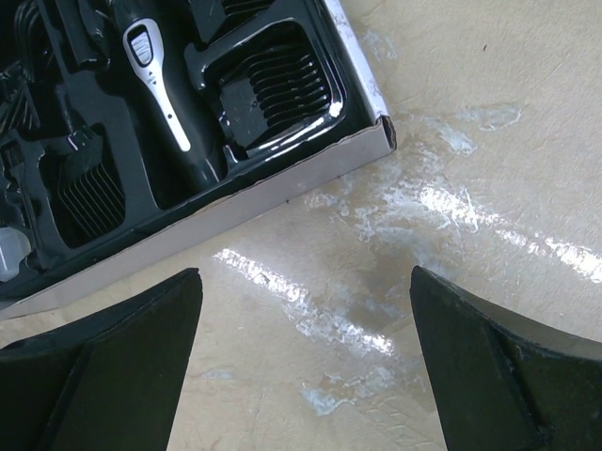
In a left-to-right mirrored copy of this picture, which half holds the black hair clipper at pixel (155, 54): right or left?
Right.

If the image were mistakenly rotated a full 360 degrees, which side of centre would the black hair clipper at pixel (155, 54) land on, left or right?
Left.

